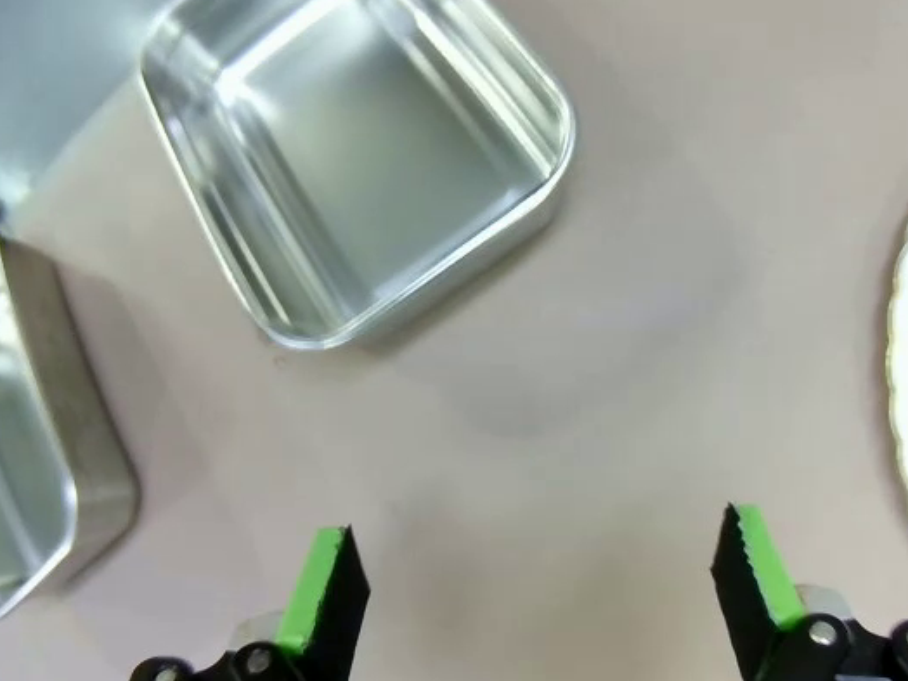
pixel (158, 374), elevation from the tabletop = 0.0 inches
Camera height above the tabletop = 9.4 inches
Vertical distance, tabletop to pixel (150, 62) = 2.1 inches
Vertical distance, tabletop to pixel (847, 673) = 5.7 inches
